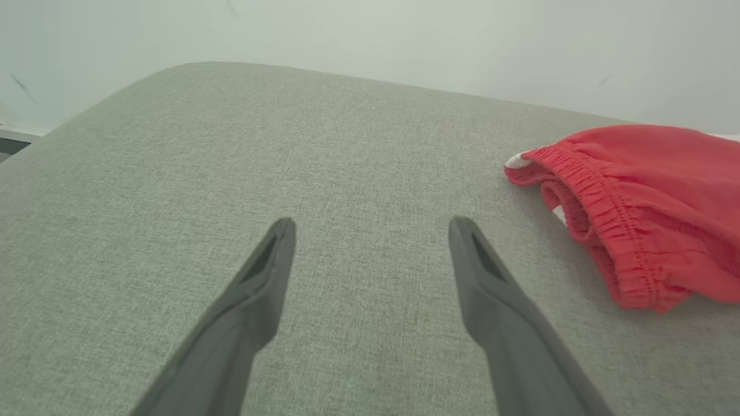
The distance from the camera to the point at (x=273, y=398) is 15.8 cm.
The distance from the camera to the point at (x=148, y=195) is 24.3 cm.
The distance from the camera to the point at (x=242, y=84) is 39.1 cm.
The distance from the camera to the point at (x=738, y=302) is 18.8 cm.
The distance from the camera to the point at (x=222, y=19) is 59.6 cm.
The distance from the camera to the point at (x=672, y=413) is 16.4 cm.
